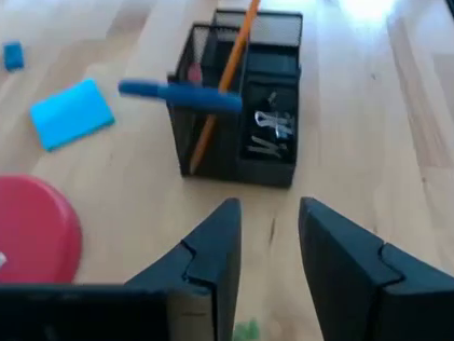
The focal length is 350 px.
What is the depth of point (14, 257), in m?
0.268
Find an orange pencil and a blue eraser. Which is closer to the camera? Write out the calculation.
Orange pencil: pixel (239, 44), depth ≈ 29.7 cm
Blue eraser: pixel (69, 116), depth ≈ 38.3 cm
Compare the depths: 29.7 < 38.3
Closer to the camera: orange pencil
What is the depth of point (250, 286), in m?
0.278
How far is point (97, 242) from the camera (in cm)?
30.2
